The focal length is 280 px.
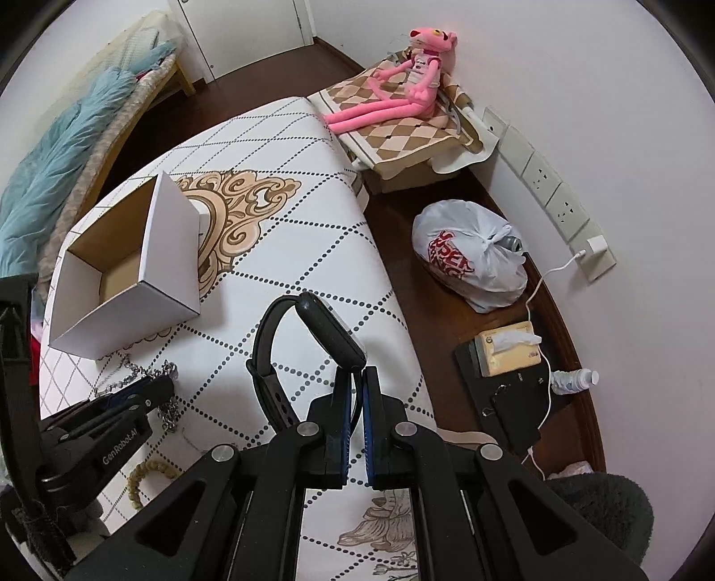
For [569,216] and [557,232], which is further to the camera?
[557,232]

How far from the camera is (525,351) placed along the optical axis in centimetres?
48.8

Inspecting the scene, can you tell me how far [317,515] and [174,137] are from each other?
1859 mm

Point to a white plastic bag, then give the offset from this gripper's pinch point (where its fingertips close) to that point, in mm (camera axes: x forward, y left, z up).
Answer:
[474,259], offset (344, -219, 118)

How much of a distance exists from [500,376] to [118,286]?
0.691 metres

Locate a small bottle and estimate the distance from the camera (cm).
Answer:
(572, 380), 42.6 cm

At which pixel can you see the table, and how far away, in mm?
(291, 250), 213 mm

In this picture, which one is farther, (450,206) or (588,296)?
(450,206)

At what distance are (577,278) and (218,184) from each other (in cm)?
63.0

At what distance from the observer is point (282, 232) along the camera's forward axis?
8.70 inches

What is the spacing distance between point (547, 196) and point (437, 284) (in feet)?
1.113

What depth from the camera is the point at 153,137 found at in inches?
48.98

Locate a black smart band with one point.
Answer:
(313,344)

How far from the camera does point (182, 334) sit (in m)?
0.199

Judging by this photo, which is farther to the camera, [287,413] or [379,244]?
[379,244]

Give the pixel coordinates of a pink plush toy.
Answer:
(411, 81)

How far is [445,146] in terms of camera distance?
53.5 centimetres

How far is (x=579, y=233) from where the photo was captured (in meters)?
0.376

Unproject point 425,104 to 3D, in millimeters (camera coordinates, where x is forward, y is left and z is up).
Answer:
(552, -179, 510)

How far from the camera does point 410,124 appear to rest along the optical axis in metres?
0.572

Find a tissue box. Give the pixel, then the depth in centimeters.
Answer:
(513, 353), 49.3 centimeters

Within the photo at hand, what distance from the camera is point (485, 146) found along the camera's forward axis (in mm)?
515

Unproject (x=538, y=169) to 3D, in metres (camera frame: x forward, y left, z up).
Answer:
(0.419, -0.371, 0.273)
